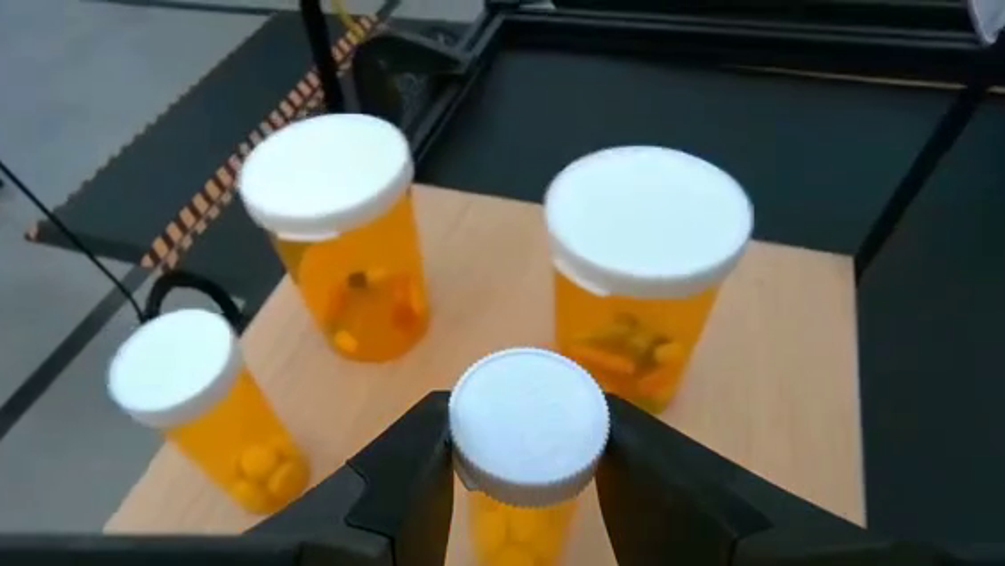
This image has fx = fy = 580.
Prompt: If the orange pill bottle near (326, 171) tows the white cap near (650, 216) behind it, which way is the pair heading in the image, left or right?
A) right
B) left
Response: B

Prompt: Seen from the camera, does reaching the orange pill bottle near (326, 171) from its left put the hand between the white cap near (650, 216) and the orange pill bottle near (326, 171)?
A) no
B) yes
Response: A

